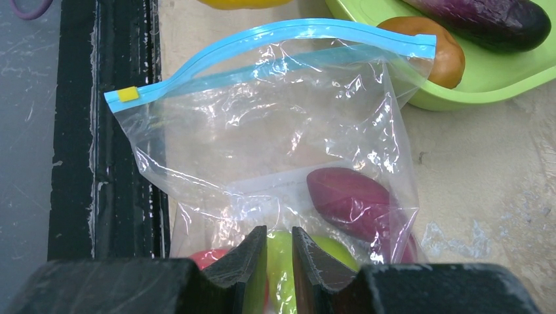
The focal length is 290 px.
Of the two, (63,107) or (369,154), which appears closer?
(369,154)

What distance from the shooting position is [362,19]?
0.728 feet

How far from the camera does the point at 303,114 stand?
28.2 cm

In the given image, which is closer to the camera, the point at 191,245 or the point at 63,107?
the point at 191,245

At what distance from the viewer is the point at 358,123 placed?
0.870ft

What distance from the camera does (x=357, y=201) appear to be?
0.718 feet

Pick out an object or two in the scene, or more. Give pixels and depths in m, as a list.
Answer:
- zip-top bag (275, 144): 0.288 m

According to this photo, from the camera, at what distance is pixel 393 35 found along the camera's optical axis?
18.2 cm

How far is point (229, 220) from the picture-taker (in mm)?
278

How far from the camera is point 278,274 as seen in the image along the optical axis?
0.218m

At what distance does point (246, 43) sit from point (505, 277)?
0.563 ft

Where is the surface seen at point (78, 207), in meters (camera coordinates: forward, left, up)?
(0.293, 0.213, -0.049)

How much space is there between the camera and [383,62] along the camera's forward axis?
0.194m

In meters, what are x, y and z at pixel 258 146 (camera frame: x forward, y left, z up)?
(0.290, 0.025, 0.014)

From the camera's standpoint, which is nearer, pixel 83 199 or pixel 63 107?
pixel 83 199

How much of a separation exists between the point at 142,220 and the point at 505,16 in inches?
15.19

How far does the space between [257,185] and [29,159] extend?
259mm

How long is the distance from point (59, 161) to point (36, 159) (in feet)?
0.095
